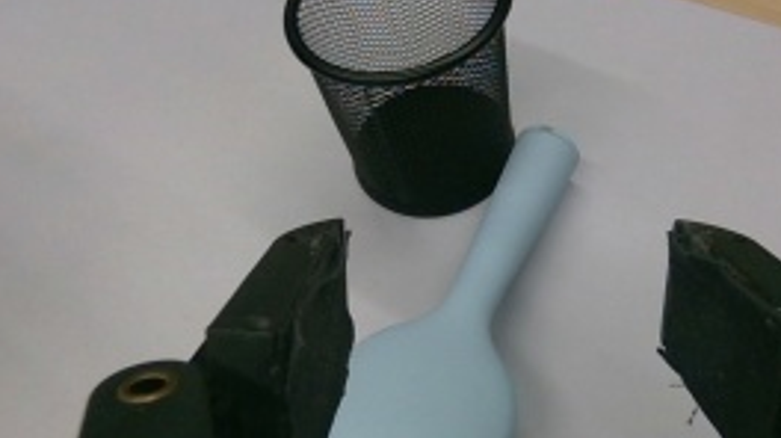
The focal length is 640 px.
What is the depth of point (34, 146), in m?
0.369
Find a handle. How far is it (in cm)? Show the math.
Pixel: (531, 187)
Edge pixels: (487, 214), (538, 237)
Span in pixels = √((538 - 487)² + (237 - 214)²) = 56 px
True span ≈ 2.4 cm
Depth = focal length · true span / span in pixels = 640 · 2.4 / 56 = 27.4 cm
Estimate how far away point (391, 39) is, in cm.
31.3
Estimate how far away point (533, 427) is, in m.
0.252
